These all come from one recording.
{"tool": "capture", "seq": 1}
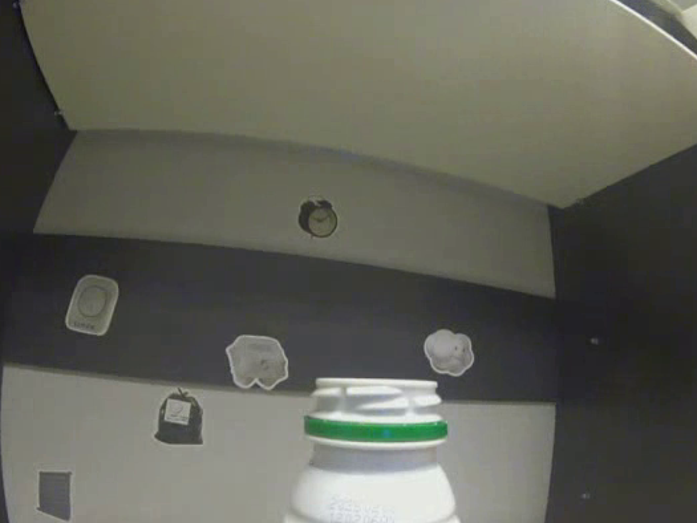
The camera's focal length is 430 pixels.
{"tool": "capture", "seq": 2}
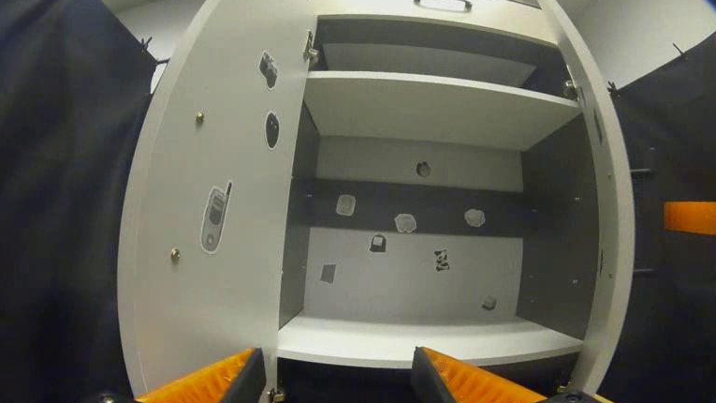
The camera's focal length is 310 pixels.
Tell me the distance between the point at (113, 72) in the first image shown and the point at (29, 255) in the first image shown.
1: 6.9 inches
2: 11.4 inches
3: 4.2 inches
1
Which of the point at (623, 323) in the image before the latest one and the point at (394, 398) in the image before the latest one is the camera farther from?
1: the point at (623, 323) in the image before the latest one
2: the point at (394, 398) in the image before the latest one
1
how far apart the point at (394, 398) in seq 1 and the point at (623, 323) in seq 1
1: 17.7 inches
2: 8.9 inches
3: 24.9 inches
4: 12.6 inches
4
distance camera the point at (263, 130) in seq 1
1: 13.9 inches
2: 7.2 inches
1
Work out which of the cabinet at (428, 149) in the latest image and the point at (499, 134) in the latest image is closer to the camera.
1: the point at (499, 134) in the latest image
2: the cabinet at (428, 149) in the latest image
1
